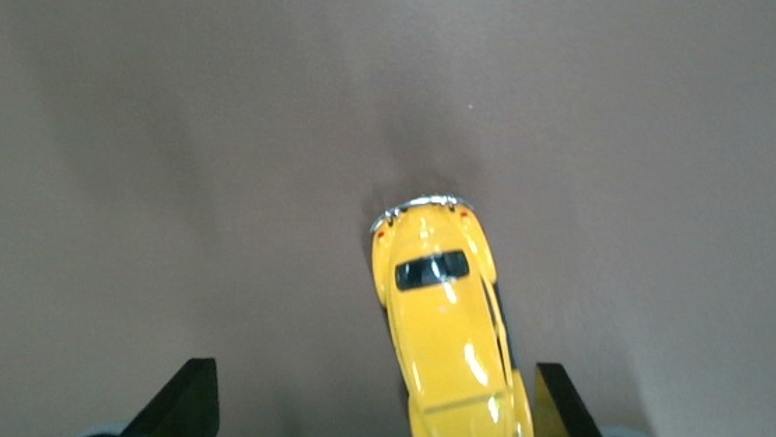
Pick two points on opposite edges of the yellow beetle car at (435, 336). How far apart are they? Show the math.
Actual size ≈ 4.1 cm
Endpoints: (395, 346), (502, 320)
Apparent size = √((502 - 395)² + (346 - 320)²) = 110 px
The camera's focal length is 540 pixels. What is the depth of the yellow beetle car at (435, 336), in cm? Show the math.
Distance from the camera = focal length · actual size / apparent size = 540 · 4.1 / 110 = 20.1 cm
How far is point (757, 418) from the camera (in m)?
0.23
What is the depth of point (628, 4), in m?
0.22
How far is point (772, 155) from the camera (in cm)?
21.9
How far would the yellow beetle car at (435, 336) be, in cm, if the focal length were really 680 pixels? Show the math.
Distance from the camera = focal length · actual size / apparent size = 680 · 4.1 / 110 = 25.3 cm
